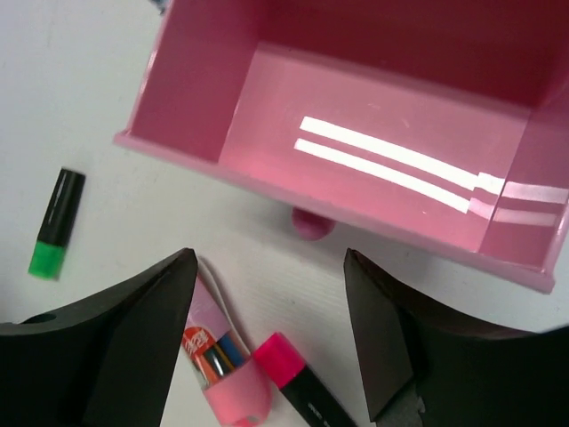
Give me the depth of the pink-capped marker located at (298,378). Reply in plain English.
=> 24.6 centimetres or so.
Which one is closer up, the point at (215,167) or the point at (427,371)? Reply in plain English.
=> That would be the point at (427,371).
Which one's nearer, the point at (372,271) or the point at (533,281)? Reply in plain English.
=> That would be the point at (533,281).
Give the 3D distance separating the pink-capped marker located at (298,378) and the point at (183,160). Reply in plain English.
=> I'd say 18.7 centimetres.
Please report the distance between the lens and the point at (25,93). Reply in plain English.
=> About 36.4 centimetres.
